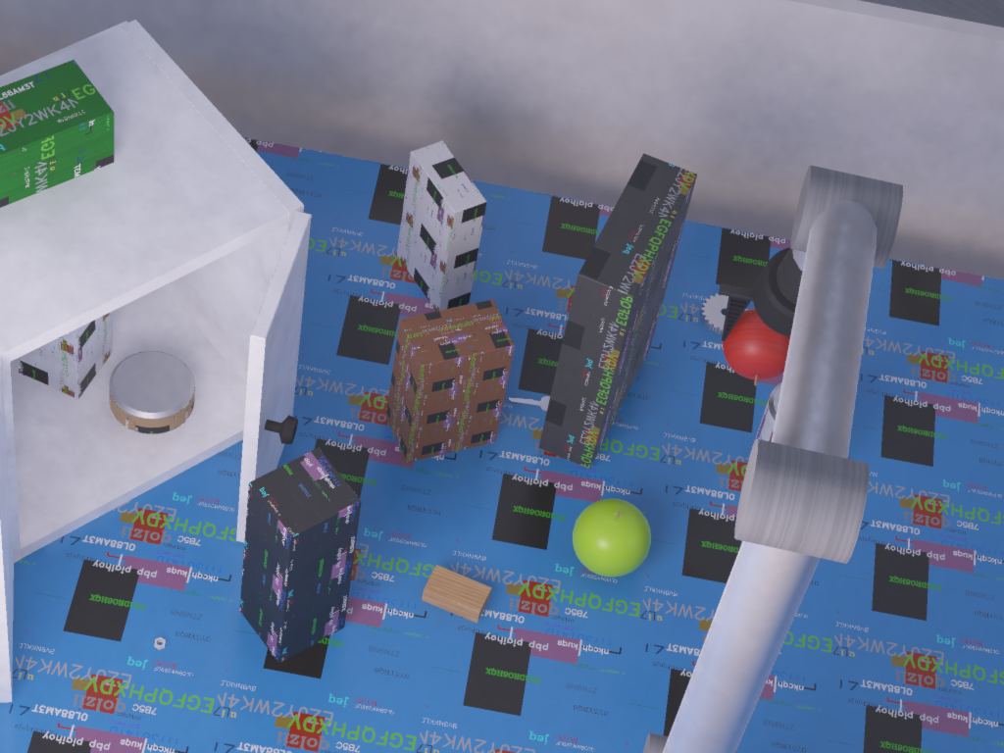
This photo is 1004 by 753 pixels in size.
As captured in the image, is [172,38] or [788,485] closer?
[788,485]

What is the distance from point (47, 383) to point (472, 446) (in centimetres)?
43.4

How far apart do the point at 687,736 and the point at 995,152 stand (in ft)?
3.198

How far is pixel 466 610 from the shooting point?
96.42 inches

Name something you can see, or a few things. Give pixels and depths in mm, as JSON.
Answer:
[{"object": "can", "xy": [151, 392], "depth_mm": 2516}, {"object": "block", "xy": [456, 593], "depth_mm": 2452}]

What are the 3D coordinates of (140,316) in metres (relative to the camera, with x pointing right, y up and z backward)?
(-0.374, 0.062, -2.617)

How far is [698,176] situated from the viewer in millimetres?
2873

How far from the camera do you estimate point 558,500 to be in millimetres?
2559

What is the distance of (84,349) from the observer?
249.7 centimetres

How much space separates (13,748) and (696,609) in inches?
26.59

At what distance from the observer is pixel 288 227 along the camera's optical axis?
2.332 metres

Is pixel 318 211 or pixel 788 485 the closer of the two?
pixel 788 485

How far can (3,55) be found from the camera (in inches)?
113.27

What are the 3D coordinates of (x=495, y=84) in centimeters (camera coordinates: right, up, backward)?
(-0.7, 32.4, -280.3)

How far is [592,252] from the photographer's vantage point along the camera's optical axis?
7.853 feet

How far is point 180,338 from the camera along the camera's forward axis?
260.5 cm

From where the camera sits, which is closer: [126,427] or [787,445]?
[787,445]

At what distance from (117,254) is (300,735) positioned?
48.2cm
